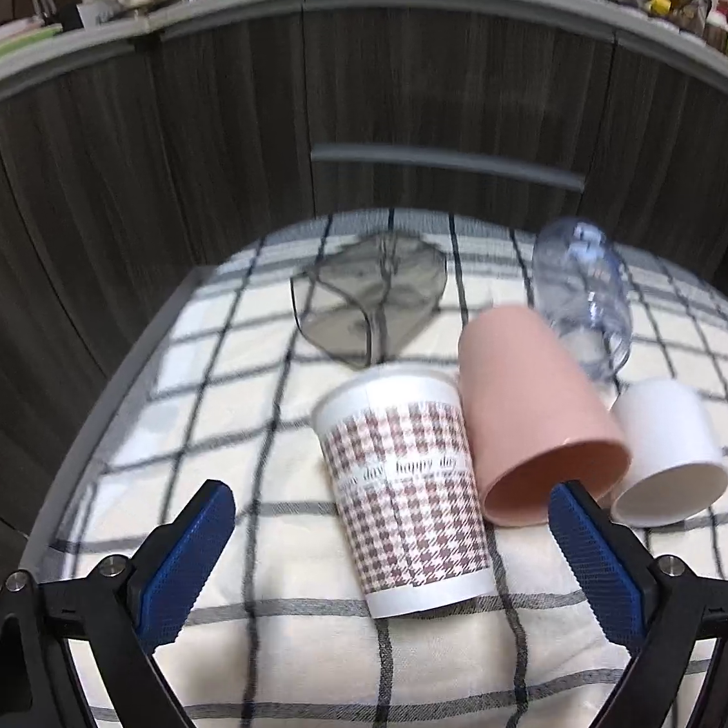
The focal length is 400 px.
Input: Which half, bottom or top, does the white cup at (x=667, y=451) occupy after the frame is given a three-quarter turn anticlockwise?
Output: bottom
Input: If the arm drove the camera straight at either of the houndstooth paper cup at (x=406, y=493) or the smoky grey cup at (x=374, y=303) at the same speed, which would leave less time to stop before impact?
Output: the houndstooth paper cup
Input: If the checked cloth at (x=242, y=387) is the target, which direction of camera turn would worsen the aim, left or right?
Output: right
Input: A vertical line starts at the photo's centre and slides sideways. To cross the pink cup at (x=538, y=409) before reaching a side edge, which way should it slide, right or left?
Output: right
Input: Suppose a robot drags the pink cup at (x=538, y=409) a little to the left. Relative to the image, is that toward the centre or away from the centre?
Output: toward the centre
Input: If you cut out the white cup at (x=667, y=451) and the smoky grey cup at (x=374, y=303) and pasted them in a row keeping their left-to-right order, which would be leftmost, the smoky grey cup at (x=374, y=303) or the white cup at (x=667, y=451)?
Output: the smoky grey cup
